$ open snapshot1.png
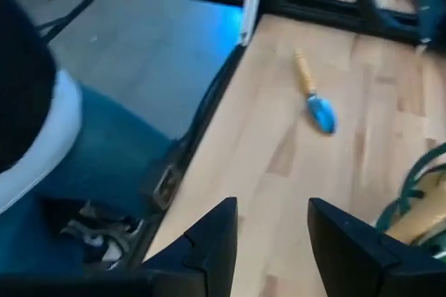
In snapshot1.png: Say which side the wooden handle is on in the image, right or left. right
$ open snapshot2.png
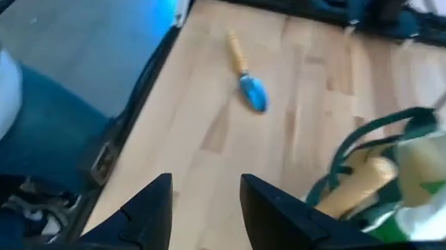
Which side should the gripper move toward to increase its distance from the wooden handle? left
